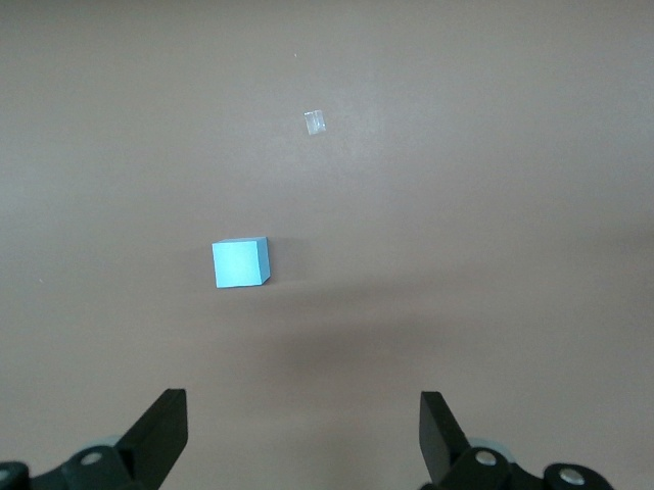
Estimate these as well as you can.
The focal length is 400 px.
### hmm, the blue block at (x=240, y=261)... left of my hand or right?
Left.

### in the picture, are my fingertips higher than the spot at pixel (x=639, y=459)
Yes.

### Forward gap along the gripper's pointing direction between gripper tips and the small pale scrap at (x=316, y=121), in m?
0.400 m.

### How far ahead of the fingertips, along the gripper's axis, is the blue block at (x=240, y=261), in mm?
357 mm.

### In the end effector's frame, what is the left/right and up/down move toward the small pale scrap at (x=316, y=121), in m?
0.010 m to the left and 0.204 m up.

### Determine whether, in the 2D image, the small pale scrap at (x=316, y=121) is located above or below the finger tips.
Above.

